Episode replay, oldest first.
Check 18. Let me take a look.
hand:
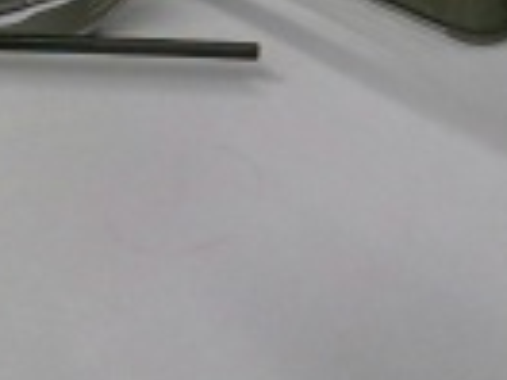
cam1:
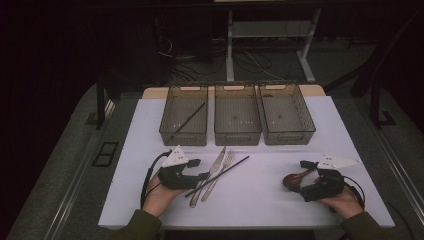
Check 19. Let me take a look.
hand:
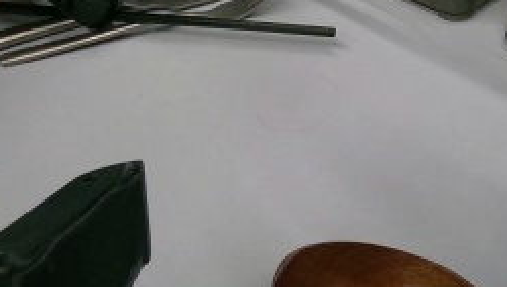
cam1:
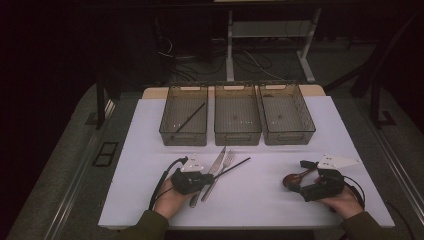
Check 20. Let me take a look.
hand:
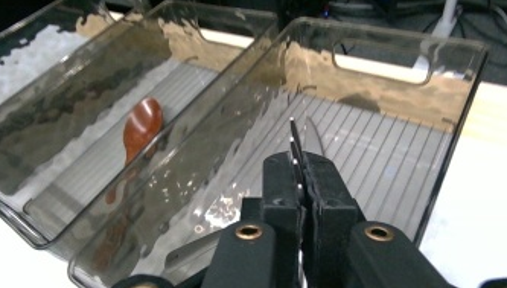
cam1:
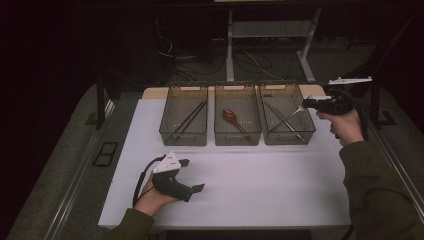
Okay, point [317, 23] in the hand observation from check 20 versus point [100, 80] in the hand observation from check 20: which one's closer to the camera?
Point [317, 23] in the hand observation from check 20.

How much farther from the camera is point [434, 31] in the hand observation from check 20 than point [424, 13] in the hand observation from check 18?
1138 mm.

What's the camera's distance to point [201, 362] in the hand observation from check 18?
Approx. 166 mm.

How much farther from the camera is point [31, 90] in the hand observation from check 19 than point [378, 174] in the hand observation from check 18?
62 mm.

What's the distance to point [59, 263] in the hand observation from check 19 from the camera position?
Approx. 61 mm.

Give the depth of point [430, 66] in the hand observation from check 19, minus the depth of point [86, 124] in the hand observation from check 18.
-33 mm.

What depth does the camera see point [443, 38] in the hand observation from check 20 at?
Approx. 234 mm.

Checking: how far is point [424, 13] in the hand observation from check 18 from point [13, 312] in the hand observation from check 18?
Approx. 141 mm.

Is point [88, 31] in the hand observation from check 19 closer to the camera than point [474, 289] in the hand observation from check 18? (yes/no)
No.

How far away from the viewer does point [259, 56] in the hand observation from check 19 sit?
Approx. 233 mm.

